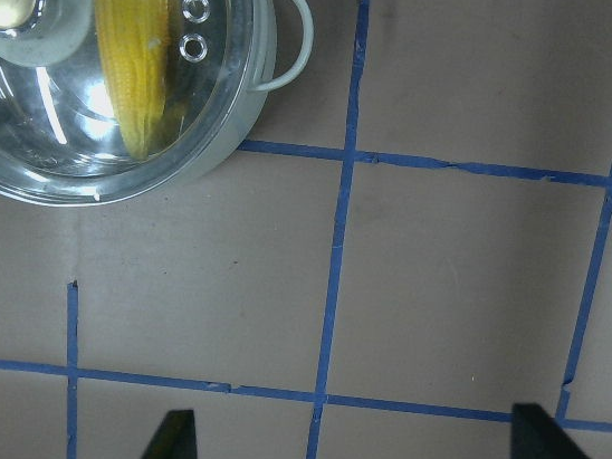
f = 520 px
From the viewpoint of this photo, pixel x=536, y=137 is 45 cm away.
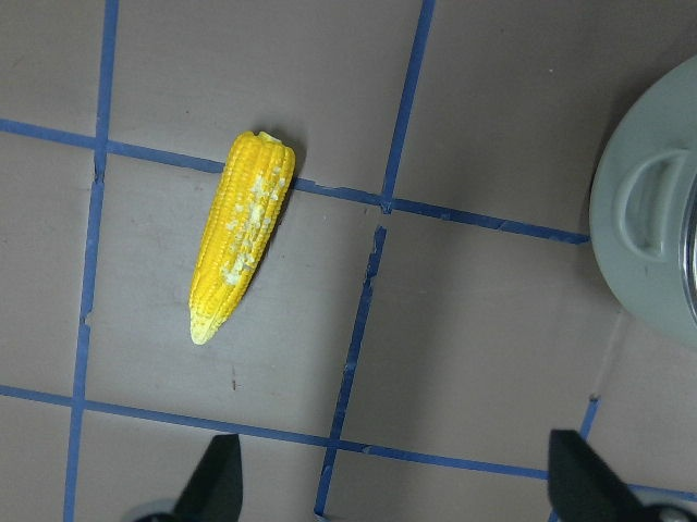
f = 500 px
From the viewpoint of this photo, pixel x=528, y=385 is 48 cm away.
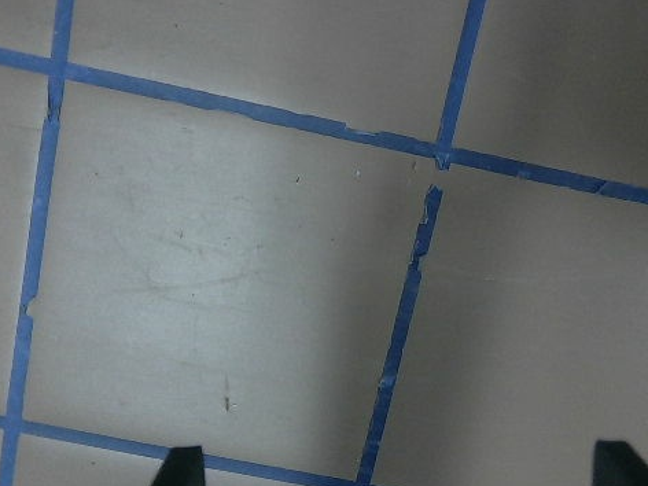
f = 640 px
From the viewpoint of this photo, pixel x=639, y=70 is 38 cm away.
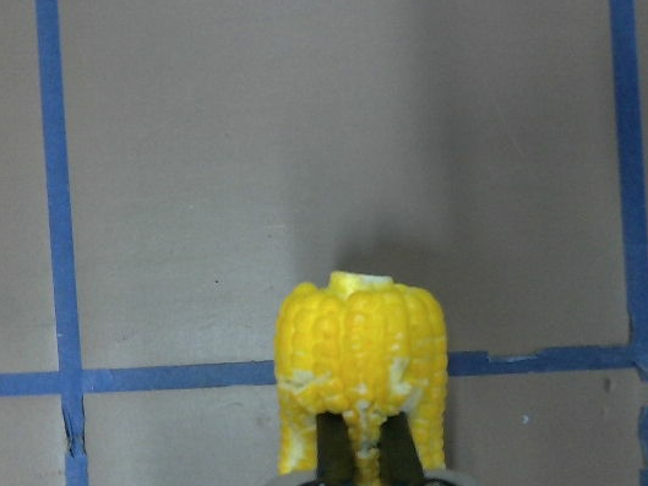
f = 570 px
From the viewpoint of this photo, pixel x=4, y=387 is 24 cm away.
